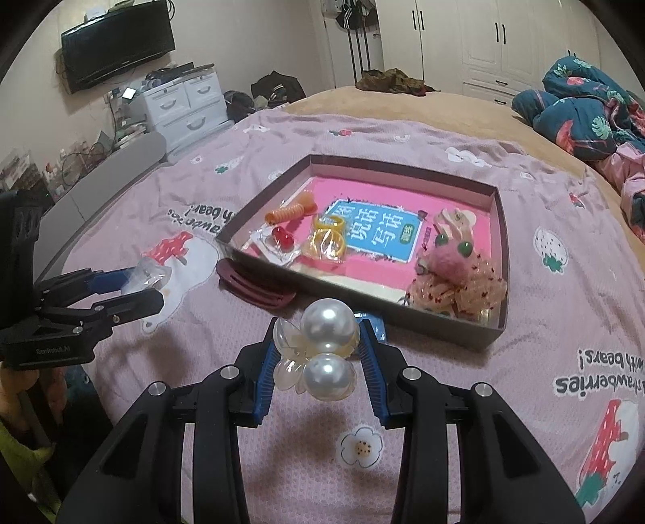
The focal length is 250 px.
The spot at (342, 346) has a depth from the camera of 10 cm.
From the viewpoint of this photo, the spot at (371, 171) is 35 cm away.
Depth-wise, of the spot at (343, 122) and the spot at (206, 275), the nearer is the spot at (206, 275).
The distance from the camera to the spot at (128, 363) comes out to 19 cm.
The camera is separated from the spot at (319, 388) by 8 cm.
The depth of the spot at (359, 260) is 26 cm.
